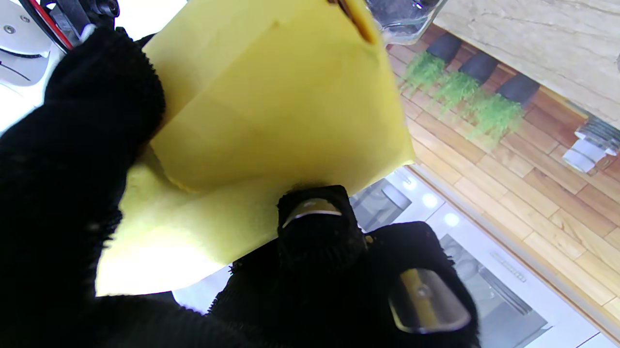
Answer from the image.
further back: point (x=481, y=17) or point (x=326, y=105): point (x=481, y=17)
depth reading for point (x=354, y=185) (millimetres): 99
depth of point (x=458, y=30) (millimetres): 401
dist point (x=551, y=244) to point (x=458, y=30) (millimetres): 390
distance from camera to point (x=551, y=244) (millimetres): 447
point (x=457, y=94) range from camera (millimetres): 527
